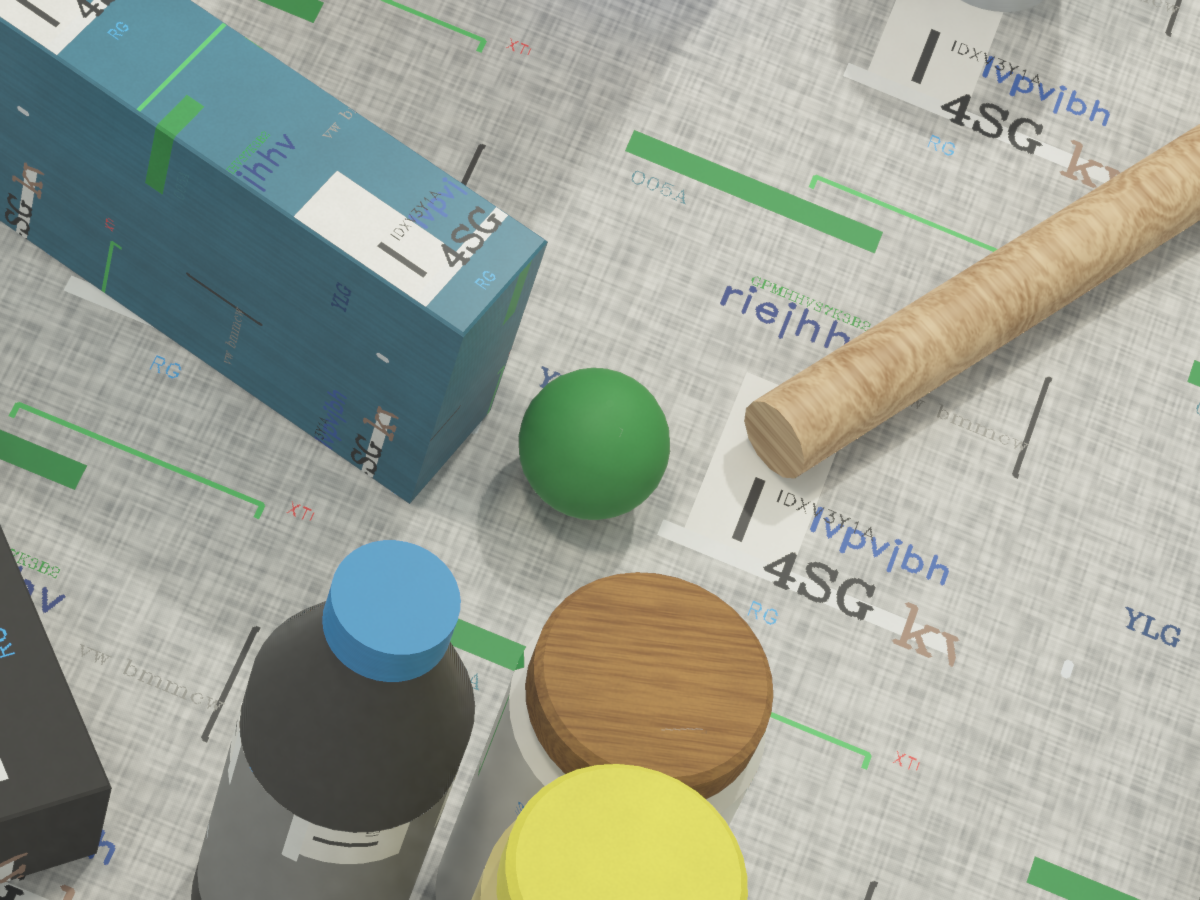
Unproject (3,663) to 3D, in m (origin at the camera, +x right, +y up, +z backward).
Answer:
(-0.152, -0.054, -1.046)

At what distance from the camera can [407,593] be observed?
937 millimetres

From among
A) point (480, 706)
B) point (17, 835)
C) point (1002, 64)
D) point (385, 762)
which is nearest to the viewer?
point (385, 762)

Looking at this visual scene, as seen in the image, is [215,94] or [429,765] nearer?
[429,765]

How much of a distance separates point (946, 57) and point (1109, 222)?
0.288 feet

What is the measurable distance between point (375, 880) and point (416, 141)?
0.283 metres

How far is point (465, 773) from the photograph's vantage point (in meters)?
1.101

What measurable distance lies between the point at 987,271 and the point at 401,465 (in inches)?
7.40

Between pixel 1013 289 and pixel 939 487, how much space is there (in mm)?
63

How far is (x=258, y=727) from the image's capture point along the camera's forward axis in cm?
96.6

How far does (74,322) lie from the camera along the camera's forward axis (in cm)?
115.1

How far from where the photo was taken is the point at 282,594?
1118mm

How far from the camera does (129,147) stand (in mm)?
1099

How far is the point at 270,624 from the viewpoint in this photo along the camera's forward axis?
1113mm

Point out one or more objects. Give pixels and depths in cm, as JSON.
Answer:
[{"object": "jar", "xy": [619, 704], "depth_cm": 97.0}]

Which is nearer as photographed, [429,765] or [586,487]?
[429,765]

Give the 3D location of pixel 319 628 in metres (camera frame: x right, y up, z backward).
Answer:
(-0.065, -0.041, -0.952)

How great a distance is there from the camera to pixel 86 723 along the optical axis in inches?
42.74
